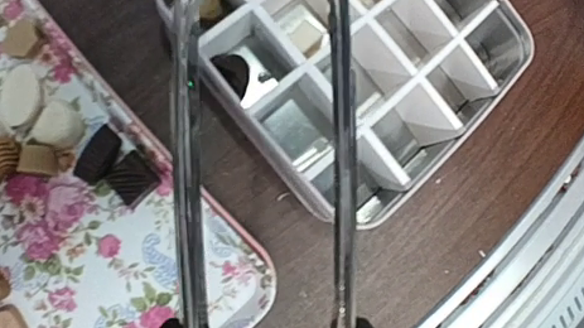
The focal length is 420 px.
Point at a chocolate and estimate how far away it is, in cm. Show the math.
Location: (102, 149)
Edges: (84, 181), (113, 130)
Apparent size = sqrt((113 - 84)^2 + (181 - 130)^2) = 59 px
Real size ≈ 3.4 cm
Depth = focal length * real size / apparent size = 420 * 3.4 / 59 = 24.2 cm
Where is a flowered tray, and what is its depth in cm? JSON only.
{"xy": [88, 264], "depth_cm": 24.0}
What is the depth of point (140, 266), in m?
0.244
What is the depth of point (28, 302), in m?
0.232
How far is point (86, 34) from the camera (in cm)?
26.7
